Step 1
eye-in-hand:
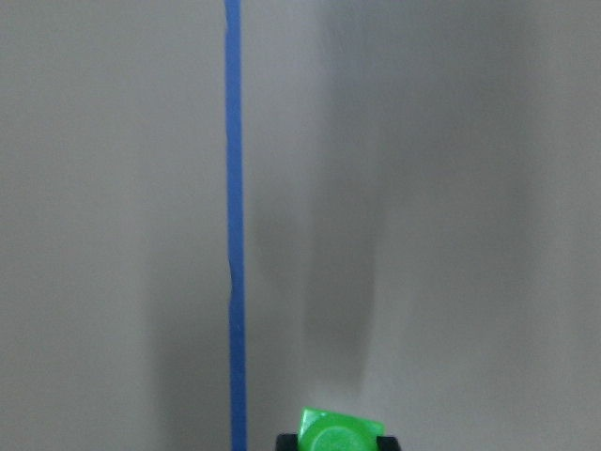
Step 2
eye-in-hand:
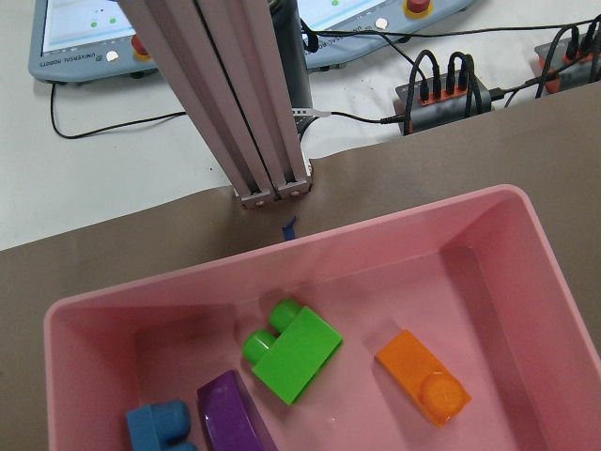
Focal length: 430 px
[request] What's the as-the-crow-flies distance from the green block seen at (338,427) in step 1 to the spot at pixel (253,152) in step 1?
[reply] Around 6.5 inches, point to point.
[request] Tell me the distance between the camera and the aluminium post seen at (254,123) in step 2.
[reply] 11.3 inches from the camera.
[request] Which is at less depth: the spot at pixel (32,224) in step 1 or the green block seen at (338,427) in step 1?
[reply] The green block seen at (338,427) in step 1 is nearer.
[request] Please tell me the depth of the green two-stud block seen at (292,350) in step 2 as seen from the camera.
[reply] 13.2 inches from the camera.
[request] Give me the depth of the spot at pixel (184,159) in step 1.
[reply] Close to 10.7 inches.
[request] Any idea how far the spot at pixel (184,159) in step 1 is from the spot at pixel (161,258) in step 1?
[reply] Best guess: 2.5 inches.
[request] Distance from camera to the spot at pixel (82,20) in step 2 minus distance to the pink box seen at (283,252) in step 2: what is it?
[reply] 13.6 inches farther.
